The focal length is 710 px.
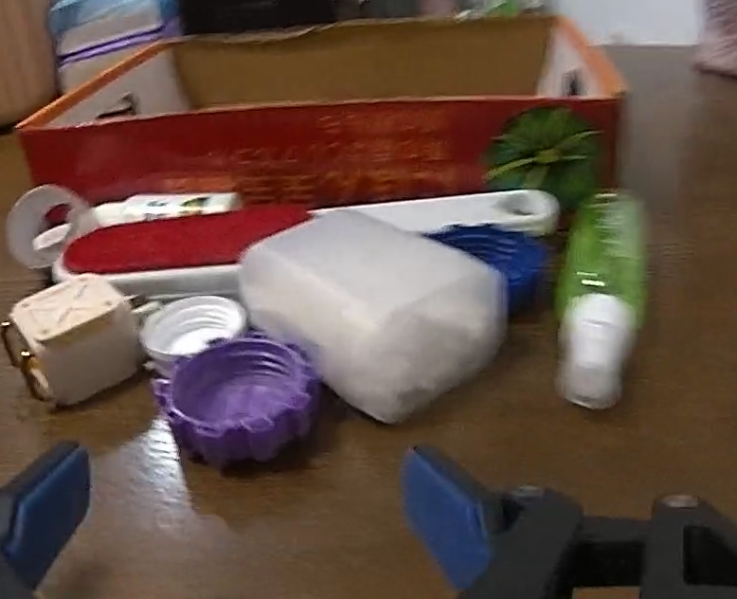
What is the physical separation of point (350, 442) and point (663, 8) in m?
1.28

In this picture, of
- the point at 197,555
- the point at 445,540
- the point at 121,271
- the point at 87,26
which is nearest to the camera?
the point at 445,540

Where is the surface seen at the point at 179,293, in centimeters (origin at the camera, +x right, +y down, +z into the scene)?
(-8.0, -0.3, 29.3)

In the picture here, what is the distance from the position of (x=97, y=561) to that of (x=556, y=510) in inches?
6.10

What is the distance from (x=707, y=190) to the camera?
38.4 cm

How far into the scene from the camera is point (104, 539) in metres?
0.20

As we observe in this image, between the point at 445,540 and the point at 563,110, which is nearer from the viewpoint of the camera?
the point at 445,540

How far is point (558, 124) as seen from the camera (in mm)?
319

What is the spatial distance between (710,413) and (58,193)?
31.9 centimetres

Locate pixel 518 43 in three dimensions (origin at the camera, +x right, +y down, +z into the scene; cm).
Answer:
(12.0, -19.4, 51.1)

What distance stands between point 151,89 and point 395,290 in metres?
0.36

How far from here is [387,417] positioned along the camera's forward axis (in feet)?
0.79

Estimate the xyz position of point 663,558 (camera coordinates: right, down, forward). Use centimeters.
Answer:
(3.8, 3.2, 7.8)

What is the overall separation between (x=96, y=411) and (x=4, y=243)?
20.5 centimetres

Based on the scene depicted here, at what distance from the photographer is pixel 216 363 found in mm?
249

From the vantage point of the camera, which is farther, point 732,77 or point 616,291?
point 732,77

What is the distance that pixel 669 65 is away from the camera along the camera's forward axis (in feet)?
2.06

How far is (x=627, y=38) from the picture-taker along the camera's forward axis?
56.05 inches

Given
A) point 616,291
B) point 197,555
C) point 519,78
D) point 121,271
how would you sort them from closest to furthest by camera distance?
point 197,555 → point 616,291 → point 121,271 → point 519,78

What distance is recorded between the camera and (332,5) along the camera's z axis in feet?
14.34

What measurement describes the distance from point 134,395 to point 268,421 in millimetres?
76

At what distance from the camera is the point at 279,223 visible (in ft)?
1.05

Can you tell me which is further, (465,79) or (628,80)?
(628,80)
